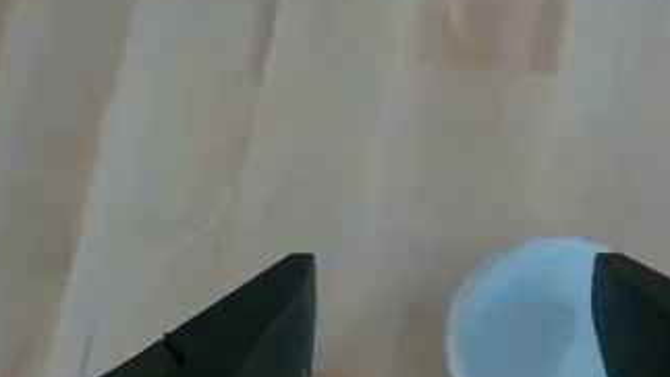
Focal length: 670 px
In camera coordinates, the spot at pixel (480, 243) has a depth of 19 cm.
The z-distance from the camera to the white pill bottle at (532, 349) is 11 cm.
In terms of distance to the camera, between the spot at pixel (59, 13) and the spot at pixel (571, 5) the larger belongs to the spot at pixel (59, 13).
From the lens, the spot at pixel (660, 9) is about 19 cm away.
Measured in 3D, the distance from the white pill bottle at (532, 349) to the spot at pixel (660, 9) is 13 cm.
